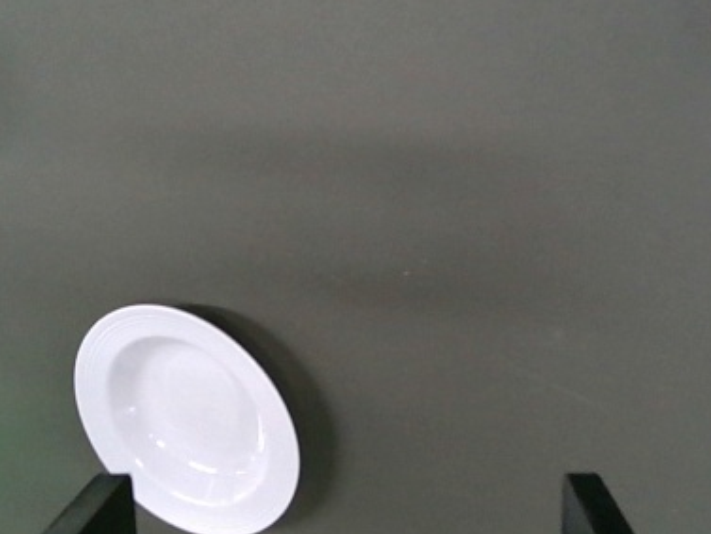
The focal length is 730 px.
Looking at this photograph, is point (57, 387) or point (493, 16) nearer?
point (493, 16)

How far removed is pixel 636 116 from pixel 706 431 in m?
0.21

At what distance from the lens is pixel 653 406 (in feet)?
1.56

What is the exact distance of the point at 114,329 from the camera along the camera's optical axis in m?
0.60

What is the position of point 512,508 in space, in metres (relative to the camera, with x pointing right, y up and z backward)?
(0.118, -0.181, -0.551)

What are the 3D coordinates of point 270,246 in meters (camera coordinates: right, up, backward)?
(-0.063, 0.016, -0.554)

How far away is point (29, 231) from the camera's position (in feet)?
2.14

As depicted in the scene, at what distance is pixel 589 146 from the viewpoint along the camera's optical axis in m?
0.43

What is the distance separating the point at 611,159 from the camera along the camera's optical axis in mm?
431

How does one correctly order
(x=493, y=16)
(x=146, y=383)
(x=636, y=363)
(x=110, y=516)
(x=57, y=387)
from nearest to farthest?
(x=110, y=516) < (x=493, y=16) < (x=636, y=363) < (x=146, y=383) < (x=57, y=387)

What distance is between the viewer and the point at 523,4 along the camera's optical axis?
0.42 meters

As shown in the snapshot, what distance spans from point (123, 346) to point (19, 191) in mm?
166

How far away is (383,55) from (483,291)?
0.17 m

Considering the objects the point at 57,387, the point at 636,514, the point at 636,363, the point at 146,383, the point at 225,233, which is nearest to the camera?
the point at 636,363

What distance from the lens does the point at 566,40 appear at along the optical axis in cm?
41.7

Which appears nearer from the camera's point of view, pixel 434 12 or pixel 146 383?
pixel 434 12

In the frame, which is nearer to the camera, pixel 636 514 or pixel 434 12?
pixel 434 12

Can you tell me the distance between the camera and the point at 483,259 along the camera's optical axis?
487mm

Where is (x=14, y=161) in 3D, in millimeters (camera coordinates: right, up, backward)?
(-291, 91, -629)

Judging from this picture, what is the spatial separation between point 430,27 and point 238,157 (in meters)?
0.17

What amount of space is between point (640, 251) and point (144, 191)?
0.37 m

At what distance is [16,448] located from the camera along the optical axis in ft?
2.54

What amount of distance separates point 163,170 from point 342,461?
0.27 meters
